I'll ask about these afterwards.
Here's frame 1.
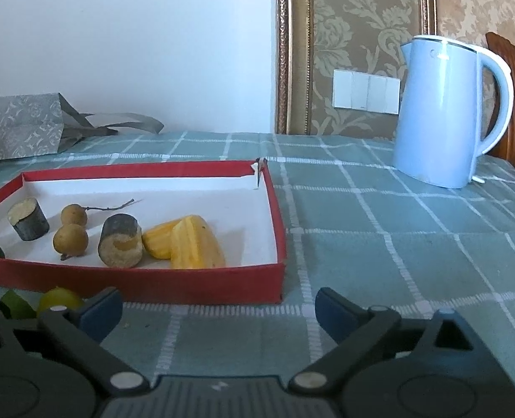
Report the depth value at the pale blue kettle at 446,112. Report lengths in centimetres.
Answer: About 40.3 cm.
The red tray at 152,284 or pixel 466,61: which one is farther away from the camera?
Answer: Pixel 466,61 lies farther out.
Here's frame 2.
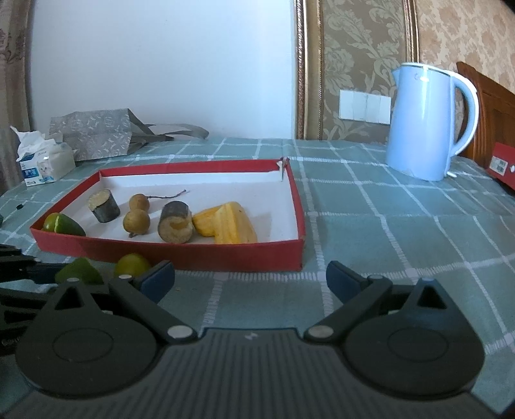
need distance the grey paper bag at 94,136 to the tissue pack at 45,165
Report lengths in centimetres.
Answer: roughly 15.4 cm
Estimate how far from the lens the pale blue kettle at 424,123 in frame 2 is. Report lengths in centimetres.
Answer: That's 35.5 cm.
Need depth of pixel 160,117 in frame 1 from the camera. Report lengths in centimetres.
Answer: The camera is 76.9 cm from pixel 160,117 in frame 1.
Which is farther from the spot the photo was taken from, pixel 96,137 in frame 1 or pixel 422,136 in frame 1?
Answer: Pixel 96,137 in frame 1 is deeper.
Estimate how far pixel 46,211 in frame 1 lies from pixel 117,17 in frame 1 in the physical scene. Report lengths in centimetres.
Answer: The distance is about 62.2 cm.
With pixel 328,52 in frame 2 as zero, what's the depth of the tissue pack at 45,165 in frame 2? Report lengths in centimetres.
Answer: Looks like -17.1 cm.
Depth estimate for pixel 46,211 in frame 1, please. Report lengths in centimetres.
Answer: Looks like 29.8 cm.
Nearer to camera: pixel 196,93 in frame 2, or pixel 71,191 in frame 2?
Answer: Pixel 71,191 in frame 2.
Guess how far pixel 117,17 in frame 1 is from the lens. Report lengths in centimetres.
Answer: Its depth is about 64.2 cm.
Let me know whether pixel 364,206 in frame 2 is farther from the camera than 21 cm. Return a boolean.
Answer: True
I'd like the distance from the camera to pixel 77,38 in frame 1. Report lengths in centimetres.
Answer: I'd say 65.2 cm.
